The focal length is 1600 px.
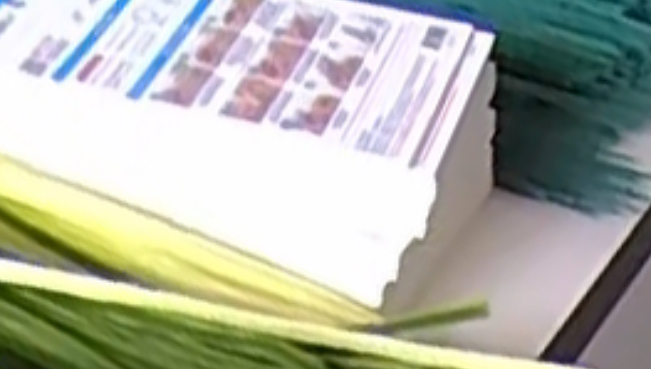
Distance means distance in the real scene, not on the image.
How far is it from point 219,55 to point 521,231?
0.156 m

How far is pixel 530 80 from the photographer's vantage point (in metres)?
0.754

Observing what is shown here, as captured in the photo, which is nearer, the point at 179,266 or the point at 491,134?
the point at 179,266

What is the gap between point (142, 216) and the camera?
63.0 cm

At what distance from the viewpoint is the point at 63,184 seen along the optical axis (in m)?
0.640

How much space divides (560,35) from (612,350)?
0.605 m

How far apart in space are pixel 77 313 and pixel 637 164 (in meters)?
0.290

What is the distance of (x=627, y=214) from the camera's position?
27.05 inches

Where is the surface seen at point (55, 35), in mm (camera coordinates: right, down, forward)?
(-112, -62, 675)

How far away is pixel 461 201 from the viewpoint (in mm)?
716

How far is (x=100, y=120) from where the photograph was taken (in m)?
0.643

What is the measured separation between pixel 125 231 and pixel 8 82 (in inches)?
3.19

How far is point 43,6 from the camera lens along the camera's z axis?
69.4 cm

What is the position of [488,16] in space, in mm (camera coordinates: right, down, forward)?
(82, -84, 800)

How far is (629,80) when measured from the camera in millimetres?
767

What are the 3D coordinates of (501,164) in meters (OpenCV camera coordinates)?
(0.077, -0.009, 0.699)

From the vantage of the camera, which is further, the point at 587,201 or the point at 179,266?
the point at 587,201

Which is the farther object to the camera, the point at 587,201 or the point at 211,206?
the point at 587,201

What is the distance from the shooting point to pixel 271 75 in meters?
0.659

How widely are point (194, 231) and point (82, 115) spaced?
66 millimetres

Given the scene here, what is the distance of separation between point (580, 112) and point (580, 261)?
0.249ft
